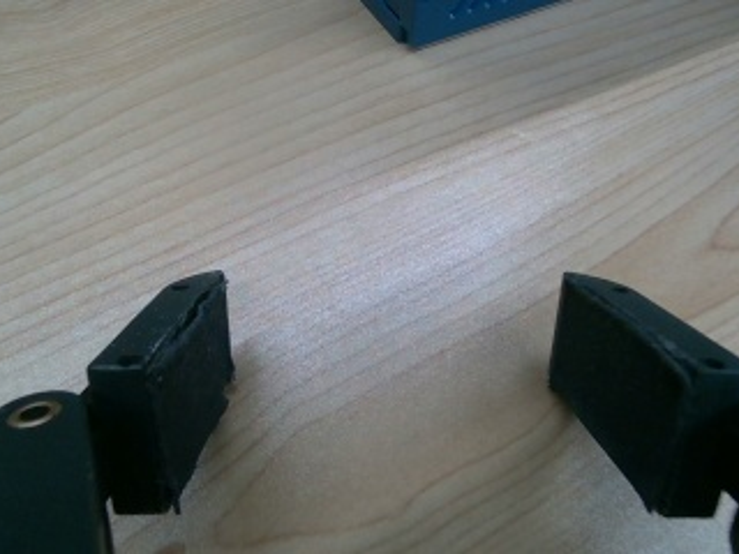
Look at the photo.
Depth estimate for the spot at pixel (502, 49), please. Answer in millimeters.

Estimated at 160 millimeters.

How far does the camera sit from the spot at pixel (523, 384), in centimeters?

10.6 centimeters.

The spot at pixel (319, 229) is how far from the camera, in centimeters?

I'd estimate 12.3 centimeters.

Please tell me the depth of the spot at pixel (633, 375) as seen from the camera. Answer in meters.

It's about 0.072 meters away.

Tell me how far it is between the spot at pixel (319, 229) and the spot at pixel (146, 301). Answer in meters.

That's roughly 0.044 meters.

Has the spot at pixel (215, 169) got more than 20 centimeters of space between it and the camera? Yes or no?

No

